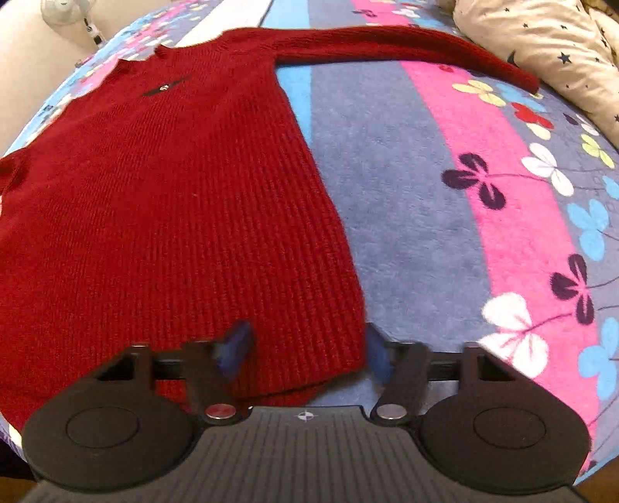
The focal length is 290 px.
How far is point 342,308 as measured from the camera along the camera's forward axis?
141 millimetres

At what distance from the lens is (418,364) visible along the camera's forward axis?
78mm

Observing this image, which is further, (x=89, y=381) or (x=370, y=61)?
(x=370, y=61)

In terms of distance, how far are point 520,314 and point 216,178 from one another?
9.67 inches

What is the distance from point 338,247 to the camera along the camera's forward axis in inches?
6.20

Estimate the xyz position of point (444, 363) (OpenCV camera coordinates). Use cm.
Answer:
(4.4, 3.3, 8.1)

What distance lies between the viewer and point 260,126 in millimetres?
241

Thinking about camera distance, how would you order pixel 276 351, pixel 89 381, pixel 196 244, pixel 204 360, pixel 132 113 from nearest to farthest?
pixel 89 381, pixel 204 360, pixel 276 351, pixel 196 244, pixel 132 113

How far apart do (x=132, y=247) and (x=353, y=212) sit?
15.7 centimetres

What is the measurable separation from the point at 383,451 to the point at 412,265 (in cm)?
14.8

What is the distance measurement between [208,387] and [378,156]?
21.7cm

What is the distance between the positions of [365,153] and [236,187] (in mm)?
110

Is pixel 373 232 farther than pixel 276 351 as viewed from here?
Yes

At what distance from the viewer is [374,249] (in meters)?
0.19

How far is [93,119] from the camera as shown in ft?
1.03

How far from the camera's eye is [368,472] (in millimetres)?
40

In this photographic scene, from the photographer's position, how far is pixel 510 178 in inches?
8.24

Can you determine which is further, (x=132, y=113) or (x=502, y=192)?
(x=132, y=113)

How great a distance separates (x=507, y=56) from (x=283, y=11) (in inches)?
20.72

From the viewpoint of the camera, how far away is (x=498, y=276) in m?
0.17

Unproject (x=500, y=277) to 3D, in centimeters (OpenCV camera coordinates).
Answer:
(13.5, 1.3, 16.9)

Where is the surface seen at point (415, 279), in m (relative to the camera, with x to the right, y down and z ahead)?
(0.069, 0.013, 0.175)

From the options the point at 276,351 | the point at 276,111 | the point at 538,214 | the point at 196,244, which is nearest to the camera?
the point at 276,351
